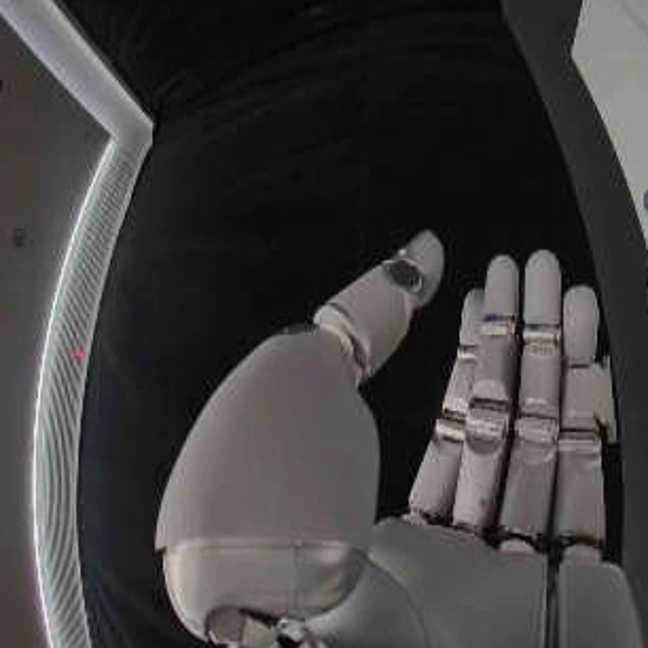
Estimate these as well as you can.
In terms of distance to the camera, between the spot at 242,130 and the spot at 193,138 the larger belongs to the spot at 193,138.
distance from the spot at 316,41 to the spot at 610,79 is roughly 1015 mm
The direct distance between the spot at 193,138 and the spot at 225,159 works out to 341 mm.
Relative to the camera, the spot at 280,134 sits at a depth of 820 mm.
